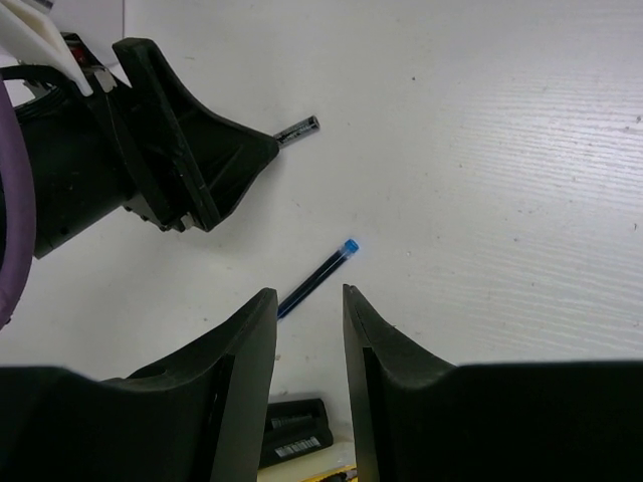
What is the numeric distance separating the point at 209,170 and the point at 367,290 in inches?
5.07

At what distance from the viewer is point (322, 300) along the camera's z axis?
0.28 metres

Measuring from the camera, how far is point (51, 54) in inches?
6.50

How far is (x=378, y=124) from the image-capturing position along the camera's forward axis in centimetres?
26.8

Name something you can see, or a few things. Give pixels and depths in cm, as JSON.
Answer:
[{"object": "white label", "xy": [301, 444], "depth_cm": 26.5}, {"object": "black marker", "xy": [291, 414], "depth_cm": 28.1}]

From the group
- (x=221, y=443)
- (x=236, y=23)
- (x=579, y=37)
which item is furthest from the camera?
(x=236, y=23)

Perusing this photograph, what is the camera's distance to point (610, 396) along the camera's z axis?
3.1 cm

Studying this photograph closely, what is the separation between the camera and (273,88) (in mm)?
298

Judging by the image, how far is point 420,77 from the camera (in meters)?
0.26

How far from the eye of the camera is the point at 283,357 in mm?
296

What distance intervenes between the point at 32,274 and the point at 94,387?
17.96 inches

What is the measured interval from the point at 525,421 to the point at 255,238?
283 mm

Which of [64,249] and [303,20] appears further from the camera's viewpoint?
[64,249]

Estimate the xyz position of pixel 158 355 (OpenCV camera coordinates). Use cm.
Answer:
(-14.3, 9.7, 34.1)

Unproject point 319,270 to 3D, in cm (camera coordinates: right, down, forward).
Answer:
(-0.2, 1.9, 28.2)

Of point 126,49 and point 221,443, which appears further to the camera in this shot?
point 126,49

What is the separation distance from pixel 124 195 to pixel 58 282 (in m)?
0.25

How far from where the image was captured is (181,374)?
0.07m
